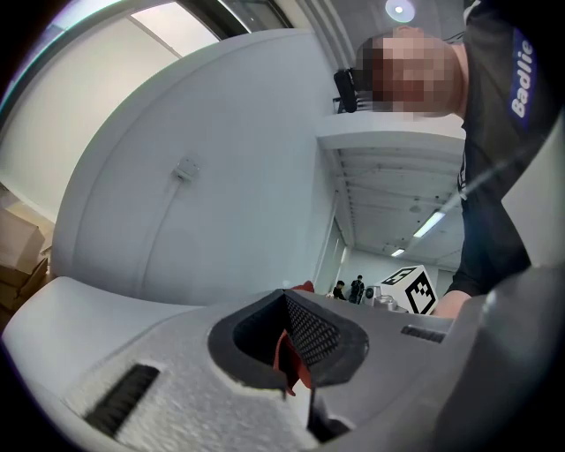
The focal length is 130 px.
How far off is pixel (260, 221) from whoever took this picture?
Answer: It's roughly 83.5cm from the lens.
Which sits in front relative to the camera, pixel (290, 244) or pixel (261, 136)?
Answer: Pixel (261, 136) is closer.
Range to pixel (267, 231)?
Answer: Estimated at 90.8cm.
